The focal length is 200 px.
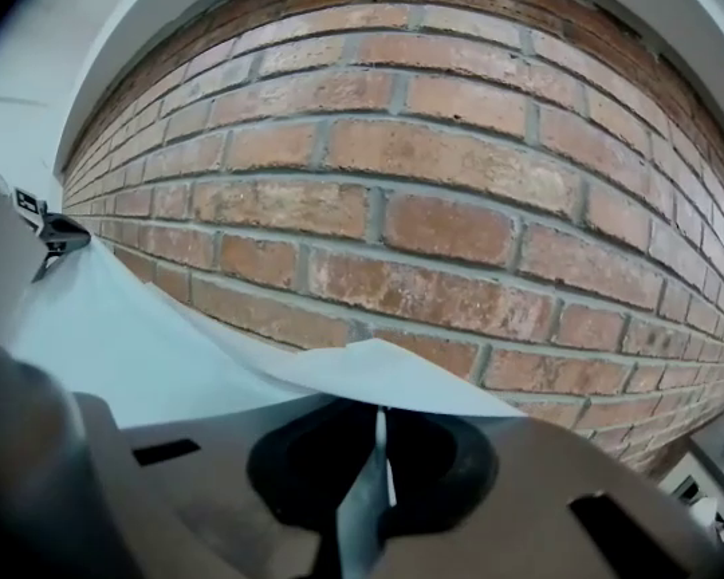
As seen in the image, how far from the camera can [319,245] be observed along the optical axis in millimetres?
178

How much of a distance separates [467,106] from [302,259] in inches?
7.89

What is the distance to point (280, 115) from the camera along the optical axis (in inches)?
6.25

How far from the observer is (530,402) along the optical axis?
0.533 feet

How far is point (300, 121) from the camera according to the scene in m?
0.156

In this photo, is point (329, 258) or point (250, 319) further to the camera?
point (250, 319)

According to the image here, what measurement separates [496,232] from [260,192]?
0.723 ft

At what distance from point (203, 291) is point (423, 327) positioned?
0.877 feet

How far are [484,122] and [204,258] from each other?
0.326 meters

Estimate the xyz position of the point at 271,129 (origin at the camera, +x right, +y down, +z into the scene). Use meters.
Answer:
(-0.094, -0.159, 0.164)

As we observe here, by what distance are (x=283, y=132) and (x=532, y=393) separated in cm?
37.0

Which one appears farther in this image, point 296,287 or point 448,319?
point 296,287

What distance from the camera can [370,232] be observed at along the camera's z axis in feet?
0.541

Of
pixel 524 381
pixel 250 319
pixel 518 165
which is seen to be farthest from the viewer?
pixel 250 319

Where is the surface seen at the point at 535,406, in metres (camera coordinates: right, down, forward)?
(0.189, 0.135, 0.162)

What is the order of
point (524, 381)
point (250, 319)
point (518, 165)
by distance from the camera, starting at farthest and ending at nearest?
point (250, 319) > point (524, 381) > point (518, 165)

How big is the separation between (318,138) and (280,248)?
0.354 ft

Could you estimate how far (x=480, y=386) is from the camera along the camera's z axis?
6.76 inches

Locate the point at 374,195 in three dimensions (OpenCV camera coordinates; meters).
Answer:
(0.010, -0.078, 0.157)

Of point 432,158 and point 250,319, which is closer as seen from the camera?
point 432,158

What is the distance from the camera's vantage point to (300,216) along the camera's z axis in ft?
0.579

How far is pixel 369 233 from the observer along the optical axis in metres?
0.165

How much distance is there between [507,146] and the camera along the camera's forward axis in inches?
4.74
